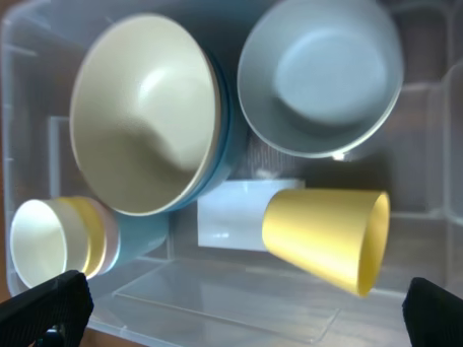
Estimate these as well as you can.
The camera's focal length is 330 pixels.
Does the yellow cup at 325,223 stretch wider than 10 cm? nope
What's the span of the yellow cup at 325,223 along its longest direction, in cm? 9.3
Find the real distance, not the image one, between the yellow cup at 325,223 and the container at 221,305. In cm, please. 19.1
